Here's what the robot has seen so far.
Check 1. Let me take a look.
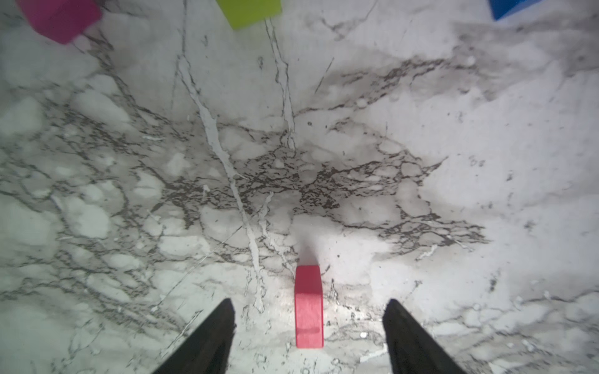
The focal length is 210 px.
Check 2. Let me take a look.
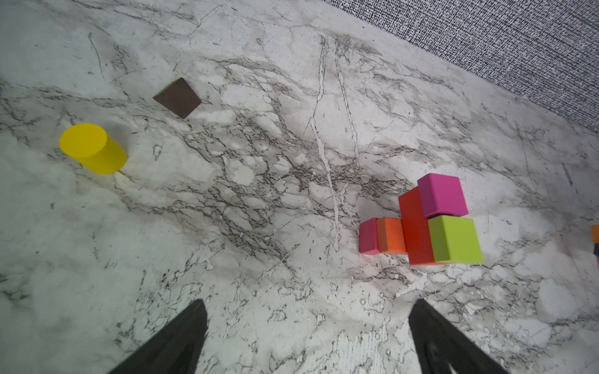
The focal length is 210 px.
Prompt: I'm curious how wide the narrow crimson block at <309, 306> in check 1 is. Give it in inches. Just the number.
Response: 0.6

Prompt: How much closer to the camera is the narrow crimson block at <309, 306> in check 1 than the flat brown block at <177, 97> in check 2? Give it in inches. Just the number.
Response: 4.3

